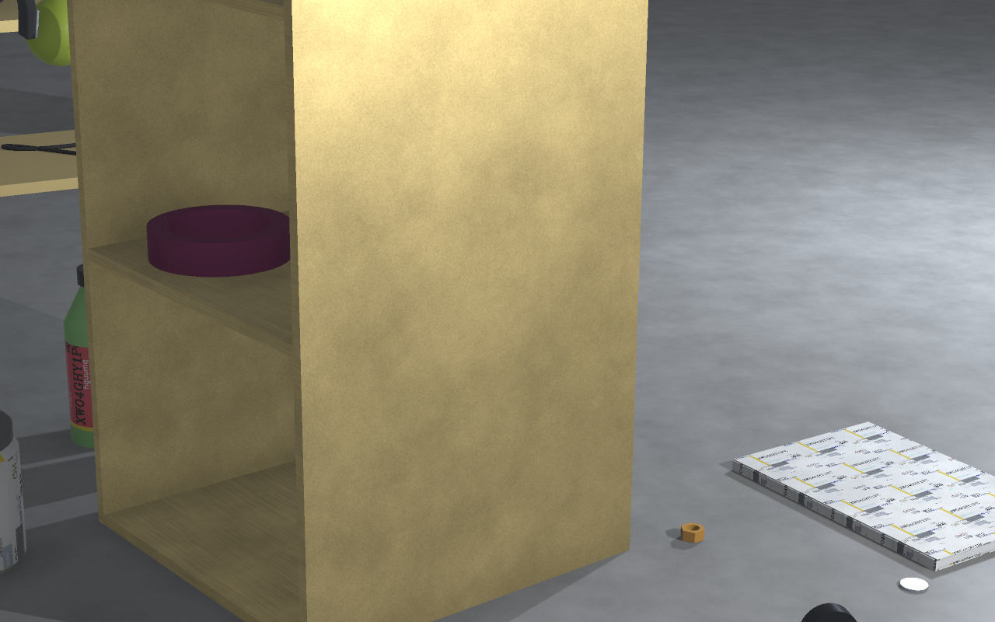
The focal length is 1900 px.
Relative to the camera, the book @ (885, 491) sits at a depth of 1.5 metres.
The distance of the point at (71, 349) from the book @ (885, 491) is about 0.7 metres.
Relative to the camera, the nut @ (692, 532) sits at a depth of 1.4 metres.
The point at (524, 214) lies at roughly 1.2 metres from the camera.
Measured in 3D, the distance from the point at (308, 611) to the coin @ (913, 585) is 0.4 metres.
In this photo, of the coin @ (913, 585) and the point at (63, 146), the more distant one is the point at (63, 146).
